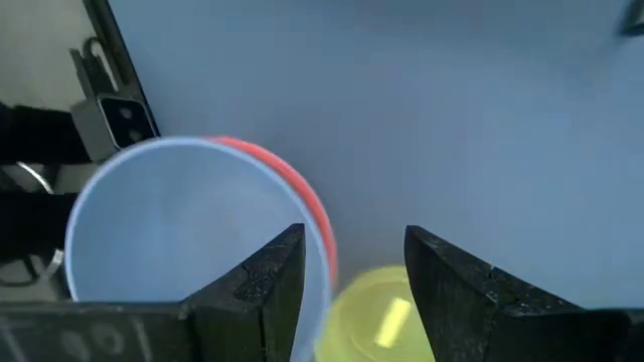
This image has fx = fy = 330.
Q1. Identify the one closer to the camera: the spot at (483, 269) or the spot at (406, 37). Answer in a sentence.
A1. Of the spot at (483, 269) and the spot at (406, 37), nearest the camera position is the spot at (483, 269).

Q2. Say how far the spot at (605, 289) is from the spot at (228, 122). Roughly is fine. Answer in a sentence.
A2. The real-world distance between the spot at (605, 289) and the spot at (228, 122) is approximately 32 cm.

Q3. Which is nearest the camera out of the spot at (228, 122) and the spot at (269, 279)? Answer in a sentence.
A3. Between the spot at (228, 122) and the spot at (269, 279), the one more in the foreground is the spot at (269, 279).

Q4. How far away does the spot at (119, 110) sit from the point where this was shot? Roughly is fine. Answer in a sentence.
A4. In this image, the depth of the spot at (119, 110) is roughly 24 cm.

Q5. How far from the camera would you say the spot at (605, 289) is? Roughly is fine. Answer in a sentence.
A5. By my estimate, the spot at (605, 289) is 25 cm from the camera.

